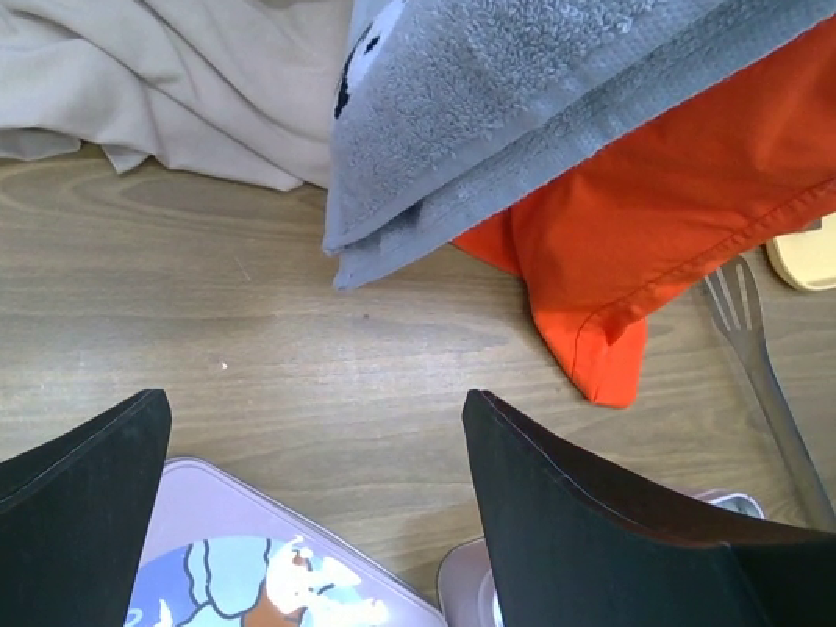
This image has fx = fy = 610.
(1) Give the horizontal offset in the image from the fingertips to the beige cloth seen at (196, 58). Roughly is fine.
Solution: left: 3 inches
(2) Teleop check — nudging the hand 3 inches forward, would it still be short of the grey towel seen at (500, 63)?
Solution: nope
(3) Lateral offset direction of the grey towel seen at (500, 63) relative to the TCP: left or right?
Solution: right
